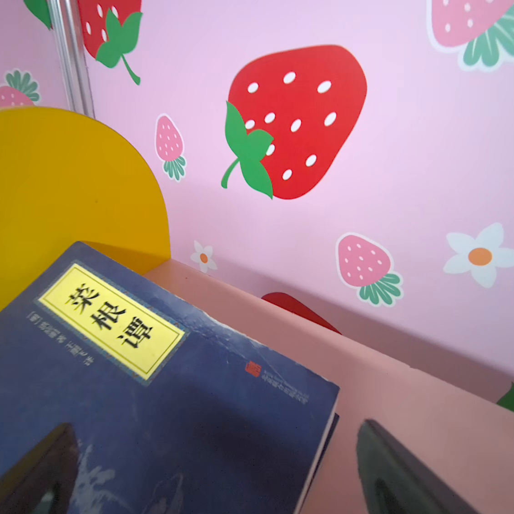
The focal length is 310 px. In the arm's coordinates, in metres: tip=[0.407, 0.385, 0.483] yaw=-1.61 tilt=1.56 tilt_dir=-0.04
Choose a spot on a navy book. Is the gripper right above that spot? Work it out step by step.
Navy book: pixel (199, 417)
Where the gripper would land: (211, 505)
Error right in the picture: about -0.006 m
Error up in the picture: about 0.030 m
Picture right, in the arm's axes = (cos(yaw), sin(yaw)) = (cos(-1.61), sin(-1.61)) = (-0.039, -0.999)
Picture up, in the arm's axes = (-sin(yaw), cos(yaw)) = (0.999, -0.039)
Move = error right * picture right + error up * picture up = -0.006 * (-0.039, -0.999) + 0.030 * (0.999, -0.039) = (0.030, 0.005) m
Goal = tip + move = (0.407, 0.385) + (0.030, 0.005) = (0.437, 0.390) m
Distance to move = sqrt(0.030^2 + 0.005^2) = 0.030 m
Lined up (within 0.02 m)? 0.030 >= 0.02, so no
